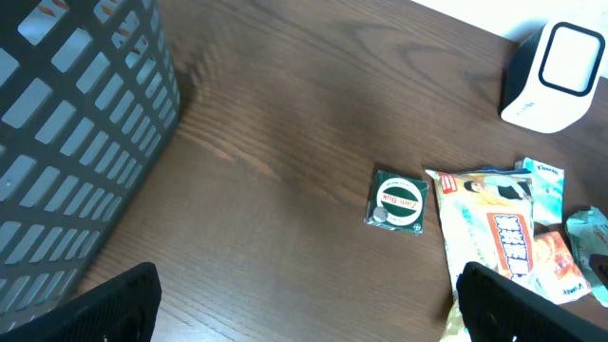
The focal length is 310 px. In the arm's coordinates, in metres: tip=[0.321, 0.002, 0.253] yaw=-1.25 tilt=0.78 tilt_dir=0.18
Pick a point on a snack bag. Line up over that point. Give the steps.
Snack bag: at (547, 175)
Going straight down, the gripper lands at: (270, 274)
Gap right in the image ~ 0.340 m
Gap up in the image ~ 0.120 m
Image right, in the arm's axes = (cos(yaw), sin(yaw)) = (cos(-1.25), sin(-1.25)) = (0.315, -0.949)
Image up, in the arm's axes = (-sin(yaw), cos(yaw)) = (0.949, 0.315)
Move = gap right * image right + gap up * image up = 0.340 * (0.315, -0.949) + 0.120 * (0.949, 0.315) = (0.221, -0.285) m
Goal = tip + move = (0.321, 0.002) + (0.221, -0.285) = (0.542, -0.283) m
Length of the move = sqrt(0.221**2 + (-0.285)**2) = 0.361 m
Lined up before moving (within 0.02 m)? 0.361 >= 0.02, so no
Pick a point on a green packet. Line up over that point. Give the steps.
Green packet: at (397, 193)
Going straight down, the gripper lands at: (270, 274)
Gap right in the image ~ 0.142 m
Gap up in the image ~ 0.091 m
Image right, in the arm's axes = (cos(yaw), sin(yaw)) = (cos(-1.25), sin(-1.25)) = (0.315, -0.949)
Image up, in the arm's axes = (-sin(yaw), cos(yaw)) = (0.949, 0.315)
Move = gap right * image right + gap up * image up = 0.142 * (0.315, -0.949) + 0.091 * (0.949, 0.315) = (0.131, -0.106) m
Goal = tip + move = (0.321, 0.002) + (0.131, -0.106) = (0.452, -0.104) m
Length of the move = sqrt(0.131**2 + (-0.106)**2) = 0.169 m
Lined up before moving (within 0.02 m)? 0.169 >= 0.02, so no
